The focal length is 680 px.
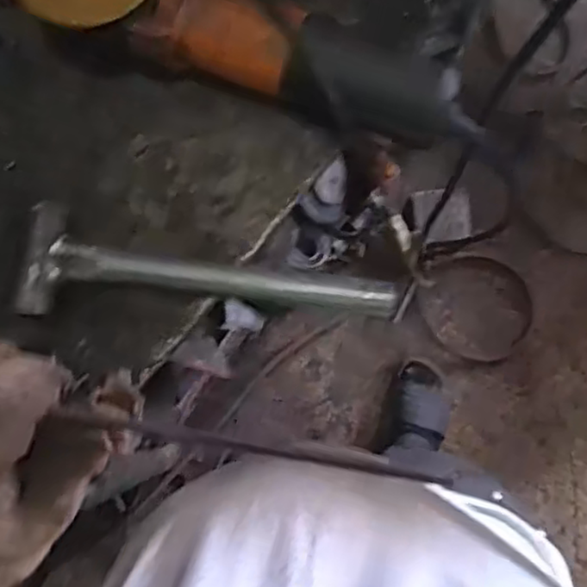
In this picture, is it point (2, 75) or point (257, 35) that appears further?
point (2, 75)

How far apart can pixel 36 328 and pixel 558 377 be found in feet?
3.59

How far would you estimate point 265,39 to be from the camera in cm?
41.1

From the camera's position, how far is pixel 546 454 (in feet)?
4.18

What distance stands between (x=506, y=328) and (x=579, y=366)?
15.6cm

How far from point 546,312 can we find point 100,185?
1.06m

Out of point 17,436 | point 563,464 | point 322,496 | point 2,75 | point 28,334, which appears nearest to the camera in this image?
point 17,436

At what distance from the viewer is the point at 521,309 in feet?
4.35

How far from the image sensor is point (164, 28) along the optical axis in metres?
0.42

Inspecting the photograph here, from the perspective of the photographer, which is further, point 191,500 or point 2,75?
point 2,75

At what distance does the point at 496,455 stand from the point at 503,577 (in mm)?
1028

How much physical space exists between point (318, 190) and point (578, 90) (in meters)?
0.61

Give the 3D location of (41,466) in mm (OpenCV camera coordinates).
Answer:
(-98, 66, 284)

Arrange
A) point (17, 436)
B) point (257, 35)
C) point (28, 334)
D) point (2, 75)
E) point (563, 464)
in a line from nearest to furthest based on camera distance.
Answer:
point (17, 436), point (257, 35), point (28, 334), point (2, 75), point (563, 464)

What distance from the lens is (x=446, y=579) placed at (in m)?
0.31

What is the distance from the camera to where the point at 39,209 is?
444 mm

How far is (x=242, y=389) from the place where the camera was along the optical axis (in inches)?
52.05

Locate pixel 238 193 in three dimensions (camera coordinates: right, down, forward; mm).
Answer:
(-37, -71, 470)

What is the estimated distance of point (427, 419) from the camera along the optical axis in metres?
1.29

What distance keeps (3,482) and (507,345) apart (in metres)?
1.17

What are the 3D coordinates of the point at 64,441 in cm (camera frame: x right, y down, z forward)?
(-9.0, 5.7, 28.4)

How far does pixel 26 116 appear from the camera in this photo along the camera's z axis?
489mm

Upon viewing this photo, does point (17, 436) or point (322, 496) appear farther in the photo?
point (322, 496)
